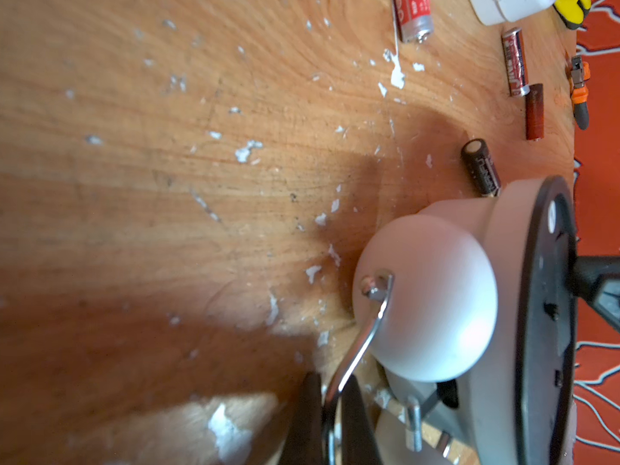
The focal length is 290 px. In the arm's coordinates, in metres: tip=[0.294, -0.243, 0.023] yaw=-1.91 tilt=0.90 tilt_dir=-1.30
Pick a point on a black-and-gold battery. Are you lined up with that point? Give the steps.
Black-and-gold battery: at (475, 155)
Spot straight below the gripper: (321, 379)
Offset right in the picture ~ 0.113 m
Offset up in the picture ~ 0.089 m
Picture right, in the arm's axes = (cos(yaw), sin(yaw)) = (cos(-1.91), sin(-1.91)) = (-0.333, -0.943)
Picture up, in the arm's axes = (-sin(yaw), cos(yaw)) = (0.943, -0.333)
Move = offset right * picture right + offset up * picture up = 0.113 * (-0.333, -0.943) + 0.089 * (0.943, -0.333) = (0.046, -0.136) m
Goal = tip + move = (0.294, -0.243) + (0.046, -0.136) = (0.340, -0.379) m
Length of the move = sqrt(0.046**2 + (-0.136)**2) = 0.144 m
Lined up (within 0.02 m)? 0.144 >= 0.02, so no
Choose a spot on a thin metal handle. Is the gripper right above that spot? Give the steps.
Thin metal handle: at (378, 286)
Spot straight below the gripper: (321, 379)
Offset right in the picture ~ 0.005 m
Offset up in the picture ~ 0.033 m
Picture right, in the arm's axes = (cos(yaw), sin(yaw)) = (cos(-1.91), sin(-1.91)) = (-0.333, -0.943)
Picture up, in the arm's axes = (-sin(yaw), cos(yaw)) = (0.943, -0.333)
Move = offset right * picture right + offset up * picture up = 0.005 * (-0.333, -0.943) + 0.033 * (0.943, -0.333) = (0.029, -0.016) m
Goal = tip + move = (0.294, -0.243) + (0.029, -0.016) = (0.323, -0.259) m
Length of the move = sqrt(0.029**2 + (-0.016)**2) = 0.033 m
Lined up (within 0.02 m)? 0.033 >= 0.02, so no
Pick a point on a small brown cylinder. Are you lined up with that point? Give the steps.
Small brown cylinder: at (535, 120)
Spot straight below the gripper: (321, 379)
Offset right in the picture ~ 0.263 m
Offset up in the picture ~ 0.144 m
Picture right, in the arm's axes = (cos(yaw), sin(yaw)) = (cos(-1.91), sin(-1.91)) = (-0.333, -0.943)
Picture up, in the arm's axes = (-sin(yaw), cos(yaw)) = (0.943, -0.333)
Move = offset right * picture right + offset up * picture up = 0.263 * (-0.333, -0.943) + 0.144 * (0.943, -0.333) = (0.048, -0.296) m
Goal = tip + move = (0.294, -0.243) + (0.048, -0.296) = (0.342, -0.539) m
Length of the move = sqrt(0.048**2 + (-0.296)**2) = 0.300 m
Lined up (within 0.02 m)? 0.300 >= 0.02, so no
